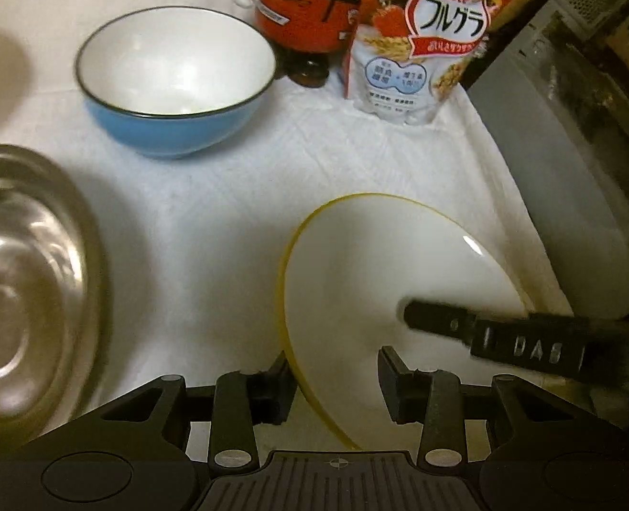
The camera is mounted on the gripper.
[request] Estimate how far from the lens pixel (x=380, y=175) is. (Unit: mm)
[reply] About 309 mm from the camera.
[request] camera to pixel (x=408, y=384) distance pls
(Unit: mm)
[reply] Estimated at 100 mm.
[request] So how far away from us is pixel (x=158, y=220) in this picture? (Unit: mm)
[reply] Roughly 218 mm.
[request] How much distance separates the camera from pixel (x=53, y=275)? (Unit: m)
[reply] Approximately 0.166 m.
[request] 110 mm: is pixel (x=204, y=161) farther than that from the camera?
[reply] Yes
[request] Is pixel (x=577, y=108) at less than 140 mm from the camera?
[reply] No
